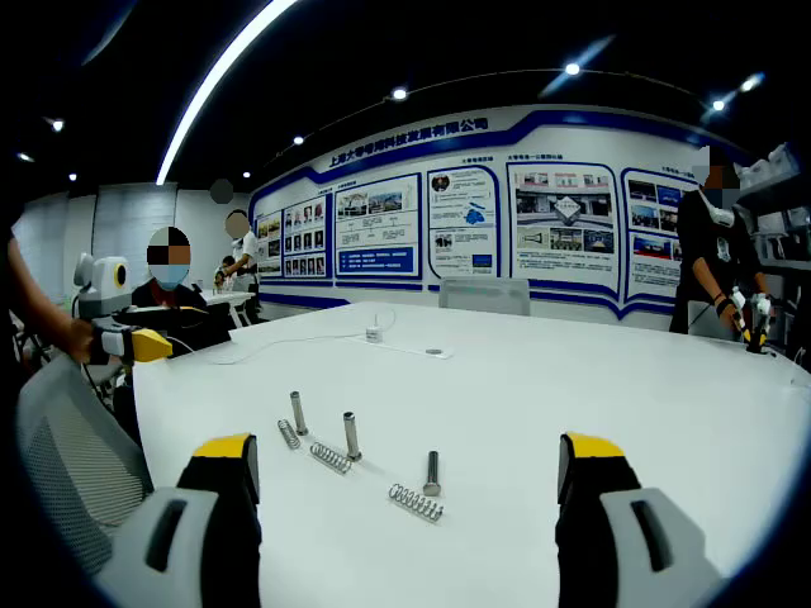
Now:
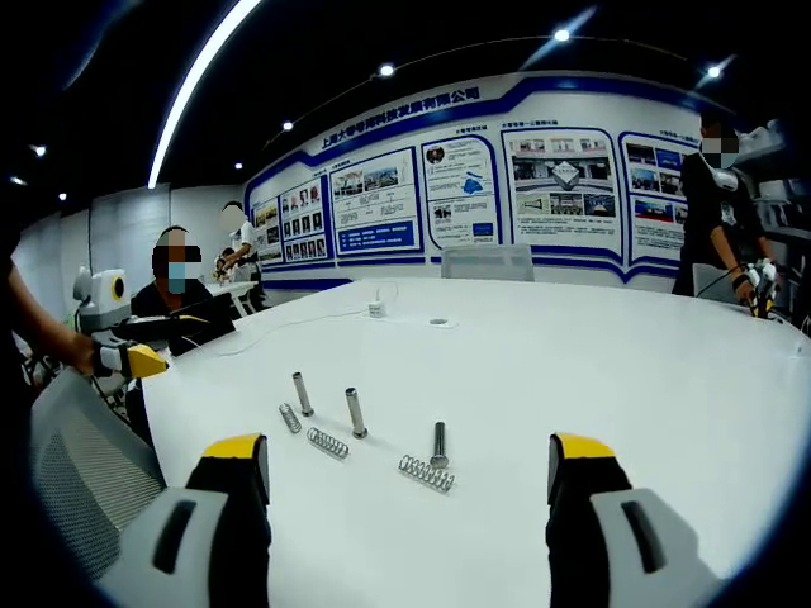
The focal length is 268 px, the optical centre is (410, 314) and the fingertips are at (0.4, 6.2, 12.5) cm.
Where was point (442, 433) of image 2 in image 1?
[435, 461]
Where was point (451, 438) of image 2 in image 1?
[444, 467]
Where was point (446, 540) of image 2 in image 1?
[435, 566]
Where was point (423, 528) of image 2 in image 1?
[412, 554]
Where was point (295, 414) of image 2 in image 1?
[293, 431]
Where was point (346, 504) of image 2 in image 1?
[338, 525]
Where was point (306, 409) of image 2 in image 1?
[300, 428]
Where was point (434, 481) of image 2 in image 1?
[422, 511]
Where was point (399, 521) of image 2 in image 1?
[389, 546]
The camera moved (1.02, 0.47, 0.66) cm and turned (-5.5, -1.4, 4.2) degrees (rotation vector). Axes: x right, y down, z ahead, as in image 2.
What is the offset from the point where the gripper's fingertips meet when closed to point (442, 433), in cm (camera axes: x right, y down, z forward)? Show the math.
In image 1: (435, 461)
Lens distortion: too large to triangulate
Depth by eye ≈ 24.3 cm
Right of the camera ≈ 3.1 cm
Down from the camera ≈ 11.7 cm
Offset = (right, down, depth) − fingertips = (3.1, 11.7, 24.3) − (0.4, 6.2, 12.5) = (2.7, 5.5, 11.8) cm
Between the fingers? no
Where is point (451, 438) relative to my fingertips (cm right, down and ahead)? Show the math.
In image 1: (444, 467)
Lens distortion: too large to triangulate
Depth by eye ≈ 25.1 cm
Right of the camera ≈ 4.2 cm
Down from the camera ≈ 12.8 cm
Offset = (right, down, depth) − fingertips = (4.2, 12.8, 25.1) − (0.4, 6.2, 12.5) = (3.8, 6.6, 12.6) cm
Between the fingers? no
